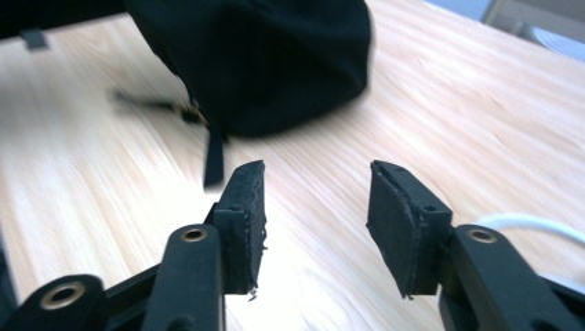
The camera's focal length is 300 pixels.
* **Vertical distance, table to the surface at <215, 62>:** 6.5 cm
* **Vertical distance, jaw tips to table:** 9.3 cm
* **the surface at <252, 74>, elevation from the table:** 5.2 cm
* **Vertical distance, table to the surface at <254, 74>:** 5.2 cm
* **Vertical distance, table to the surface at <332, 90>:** 2.9 cm
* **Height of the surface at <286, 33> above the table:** 8.1 cm
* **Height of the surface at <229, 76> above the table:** 5.4 cm
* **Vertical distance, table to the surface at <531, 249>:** 0.0 cm
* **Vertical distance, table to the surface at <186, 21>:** 9.3 cm
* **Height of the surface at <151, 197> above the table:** 0.0 cm
